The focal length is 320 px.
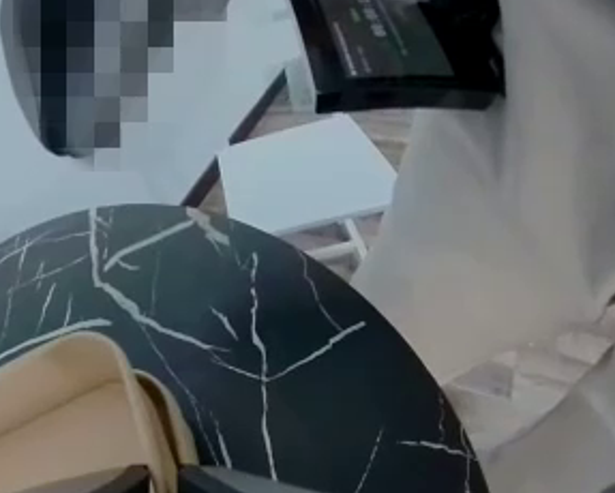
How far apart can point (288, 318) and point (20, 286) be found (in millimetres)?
312

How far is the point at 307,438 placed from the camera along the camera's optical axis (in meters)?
0.173

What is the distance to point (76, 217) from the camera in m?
0.345

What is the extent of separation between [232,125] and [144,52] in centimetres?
154.6

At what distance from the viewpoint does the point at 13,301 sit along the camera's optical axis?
25.4cm

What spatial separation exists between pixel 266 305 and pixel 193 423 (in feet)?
0.321

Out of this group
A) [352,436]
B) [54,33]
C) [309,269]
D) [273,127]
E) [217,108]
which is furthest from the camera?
[273,127]

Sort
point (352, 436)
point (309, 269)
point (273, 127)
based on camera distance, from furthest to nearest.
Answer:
point (273, 127) > point (309, 269) > point (352, 436)

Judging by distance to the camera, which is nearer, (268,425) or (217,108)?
(268,425)

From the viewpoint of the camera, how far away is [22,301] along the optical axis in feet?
0.830

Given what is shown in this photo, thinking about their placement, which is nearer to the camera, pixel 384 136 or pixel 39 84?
pixel 39 84

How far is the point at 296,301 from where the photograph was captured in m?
0.236

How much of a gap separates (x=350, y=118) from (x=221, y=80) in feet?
2.308

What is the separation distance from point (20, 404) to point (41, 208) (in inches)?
34.14

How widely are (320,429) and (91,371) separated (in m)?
0.133

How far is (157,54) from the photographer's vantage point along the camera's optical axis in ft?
0.431

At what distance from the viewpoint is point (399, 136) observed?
1943mm

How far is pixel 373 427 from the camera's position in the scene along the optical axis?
177 millimetres

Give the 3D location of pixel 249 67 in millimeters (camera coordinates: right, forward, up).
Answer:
(-229, 1596, 908)

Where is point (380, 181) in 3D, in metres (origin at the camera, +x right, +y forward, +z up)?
(0.176, 0.838, 0.155)

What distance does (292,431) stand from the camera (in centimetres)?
17.5

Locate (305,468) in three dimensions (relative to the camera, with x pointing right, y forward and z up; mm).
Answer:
(8, 161, -120)

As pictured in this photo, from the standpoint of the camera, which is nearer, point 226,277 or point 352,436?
point 352,436
